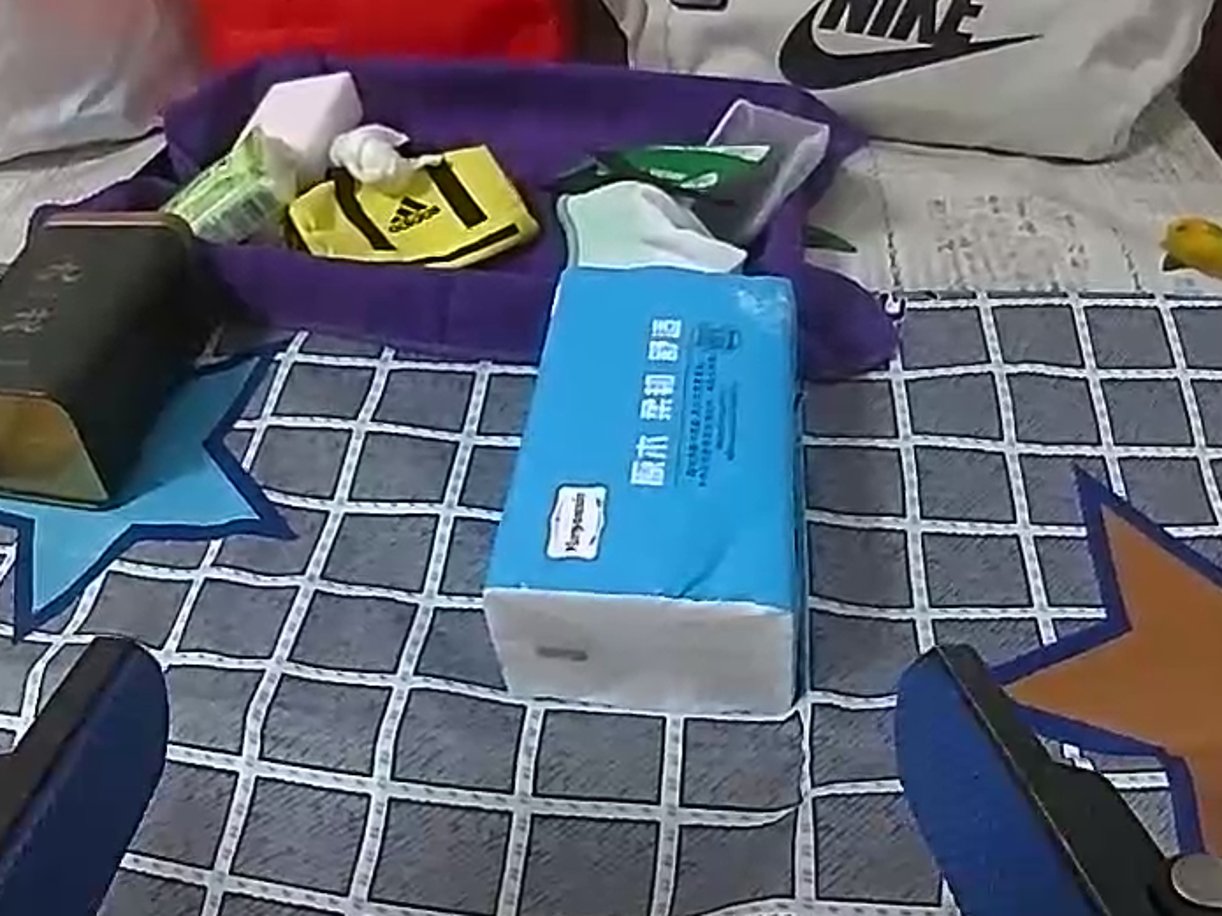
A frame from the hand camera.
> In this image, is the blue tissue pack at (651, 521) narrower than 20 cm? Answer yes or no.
yes
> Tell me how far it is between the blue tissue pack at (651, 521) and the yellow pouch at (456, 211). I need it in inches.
around 9.5 in
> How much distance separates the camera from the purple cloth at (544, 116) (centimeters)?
around 59.7 cm
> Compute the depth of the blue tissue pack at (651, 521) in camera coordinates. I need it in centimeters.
around 30.5 cm
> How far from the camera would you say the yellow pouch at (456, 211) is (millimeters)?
around 505 mm
